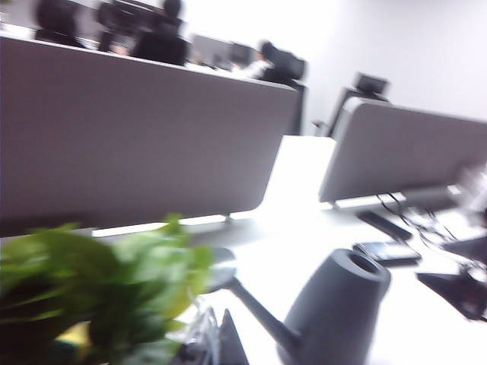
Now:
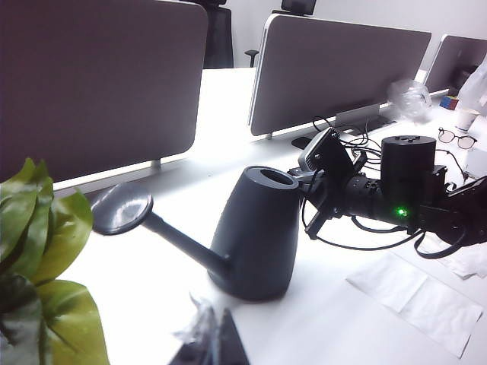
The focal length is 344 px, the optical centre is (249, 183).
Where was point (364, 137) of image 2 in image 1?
[431, 218]
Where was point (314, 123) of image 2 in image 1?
[379, 196]
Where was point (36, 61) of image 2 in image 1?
[152, 123]
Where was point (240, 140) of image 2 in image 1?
[308, 205]
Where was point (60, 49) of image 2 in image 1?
[173, 115]
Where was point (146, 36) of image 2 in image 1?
[241, 109]
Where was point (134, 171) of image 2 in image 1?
[204, 224]
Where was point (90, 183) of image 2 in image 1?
hidden
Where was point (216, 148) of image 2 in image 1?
[282, 211]
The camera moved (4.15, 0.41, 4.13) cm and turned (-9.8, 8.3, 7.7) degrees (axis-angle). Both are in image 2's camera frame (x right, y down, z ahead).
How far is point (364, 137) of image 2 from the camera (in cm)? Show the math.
Match in image 1: (431, 218)
Lens distortion: small
Corrected for the turn = (431, 218) rotated by (9.8, -8.3, -7.7) degrees = (371, 139)
Parallax in x = 371 − 364 = 7 px, too small to triangulate
Depth ≈ 123.0 cm
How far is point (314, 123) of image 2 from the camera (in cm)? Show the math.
Match in image 1: (379, 196)
Lens distortion: small
Corrected for the turn = (379, 196) rotated by (9.8, -8.3, -7.7) degrees = (323, 124)
Parallax in x = 323 − 314 = 9 px, too small to triangulate
Depth ≈ 121.1 cm
